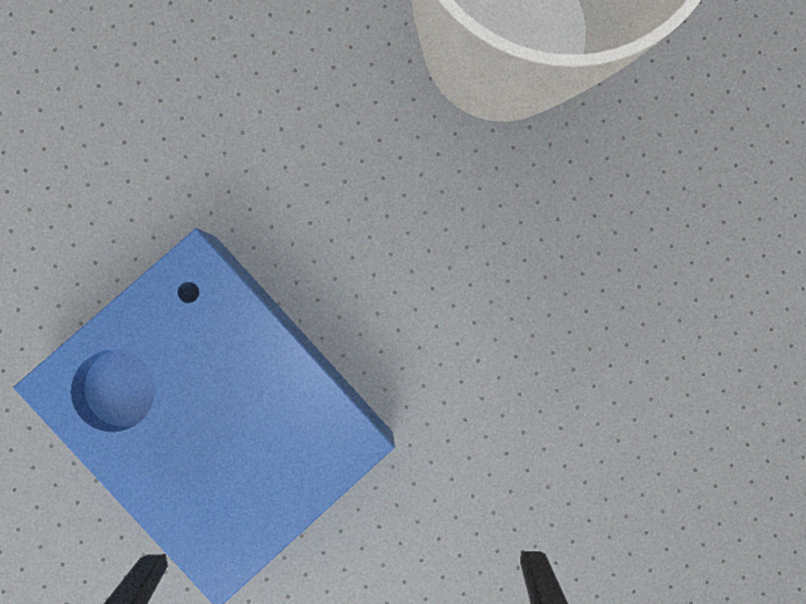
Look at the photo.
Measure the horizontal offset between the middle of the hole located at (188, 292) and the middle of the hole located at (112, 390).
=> 3.6 centimetres
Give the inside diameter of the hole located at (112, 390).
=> 2.4 centimetres
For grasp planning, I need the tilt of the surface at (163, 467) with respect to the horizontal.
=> 0 degrees
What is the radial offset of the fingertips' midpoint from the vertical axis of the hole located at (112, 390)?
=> 7.8 centimetres
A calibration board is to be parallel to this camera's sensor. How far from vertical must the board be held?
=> 87 degrees
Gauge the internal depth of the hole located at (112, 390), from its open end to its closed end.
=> 0.8 centimetres
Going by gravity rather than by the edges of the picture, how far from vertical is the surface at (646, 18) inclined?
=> 8 degrees
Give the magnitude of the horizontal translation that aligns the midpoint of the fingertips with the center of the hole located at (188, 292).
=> 8.3 centimetres
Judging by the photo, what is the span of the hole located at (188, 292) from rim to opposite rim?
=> 0.6 centimetres
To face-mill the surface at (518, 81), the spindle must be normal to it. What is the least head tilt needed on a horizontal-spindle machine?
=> 6 degrees
